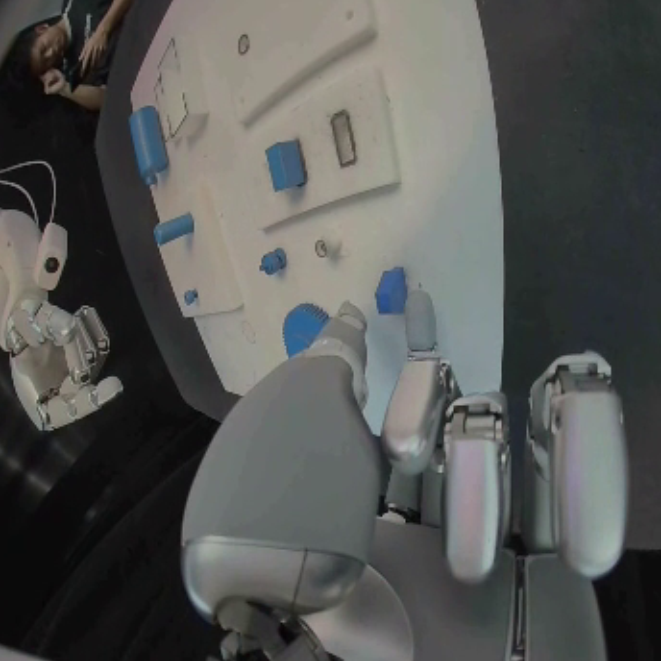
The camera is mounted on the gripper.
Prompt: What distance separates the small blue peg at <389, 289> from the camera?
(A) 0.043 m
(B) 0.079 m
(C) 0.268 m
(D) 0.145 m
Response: D

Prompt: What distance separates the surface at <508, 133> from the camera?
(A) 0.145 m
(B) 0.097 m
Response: B

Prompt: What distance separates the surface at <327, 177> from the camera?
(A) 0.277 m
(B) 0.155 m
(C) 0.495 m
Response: B

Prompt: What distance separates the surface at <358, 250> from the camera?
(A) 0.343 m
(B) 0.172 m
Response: B

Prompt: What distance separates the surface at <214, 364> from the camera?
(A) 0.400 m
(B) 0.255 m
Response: A

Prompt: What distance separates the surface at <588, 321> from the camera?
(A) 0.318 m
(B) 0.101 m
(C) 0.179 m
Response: B

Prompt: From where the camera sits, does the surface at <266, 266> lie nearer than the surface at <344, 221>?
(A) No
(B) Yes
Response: A

